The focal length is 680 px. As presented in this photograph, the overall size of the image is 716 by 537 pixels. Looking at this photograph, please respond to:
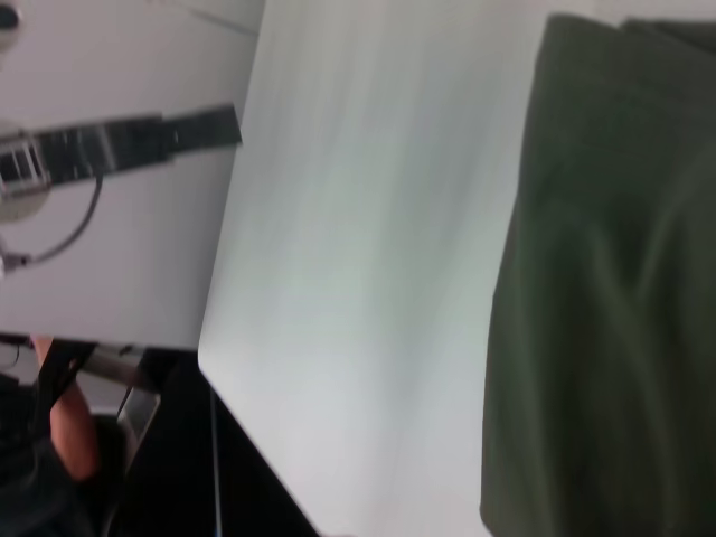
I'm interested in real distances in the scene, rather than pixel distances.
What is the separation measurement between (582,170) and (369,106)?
26.4cm

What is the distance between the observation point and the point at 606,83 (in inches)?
10.95

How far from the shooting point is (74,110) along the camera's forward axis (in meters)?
0.81

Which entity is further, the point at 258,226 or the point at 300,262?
the point at 258,226

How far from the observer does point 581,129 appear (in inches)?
11.14

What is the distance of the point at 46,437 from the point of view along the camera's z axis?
170.3cm

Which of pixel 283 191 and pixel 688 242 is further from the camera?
pixel 283 191

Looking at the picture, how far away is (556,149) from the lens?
11.52 inches

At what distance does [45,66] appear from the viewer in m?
0.79

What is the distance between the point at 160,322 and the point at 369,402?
528 millimetres

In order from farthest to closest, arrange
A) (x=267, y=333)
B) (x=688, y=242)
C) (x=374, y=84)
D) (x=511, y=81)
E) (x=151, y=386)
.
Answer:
1. (x=151, y=386)
2. (x=267, y=333)
3. (x=374, y=84)
4. (x=511, y=81)
5. (x=688, y=242)

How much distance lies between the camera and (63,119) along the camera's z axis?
2.649 feet

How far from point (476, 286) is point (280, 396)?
27.0cm

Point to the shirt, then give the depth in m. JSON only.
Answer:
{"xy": [604, 291], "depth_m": 0.263}

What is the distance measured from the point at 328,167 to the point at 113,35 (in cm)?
40.7

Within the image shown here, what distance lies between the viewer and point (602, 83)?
11.02 inches

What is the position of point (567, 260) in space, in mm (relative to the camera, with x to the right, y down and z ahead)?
(83, -5, 278)

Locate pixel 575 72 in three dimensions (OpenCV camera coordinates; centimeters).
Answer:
(9.1, -8.7, 29.7)
